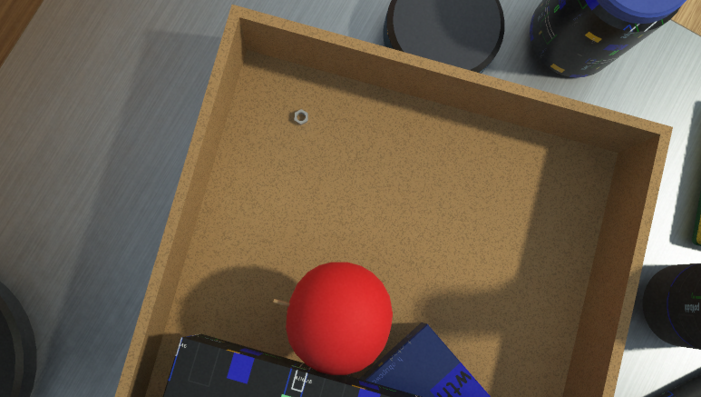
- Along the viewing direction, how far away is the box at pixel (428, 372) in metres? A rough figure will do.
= 0.55
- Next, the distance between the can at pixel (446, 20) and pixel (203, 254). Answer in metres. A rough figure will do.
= 0.24
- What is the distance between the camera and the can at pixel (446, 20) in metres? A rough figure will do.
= 0.57
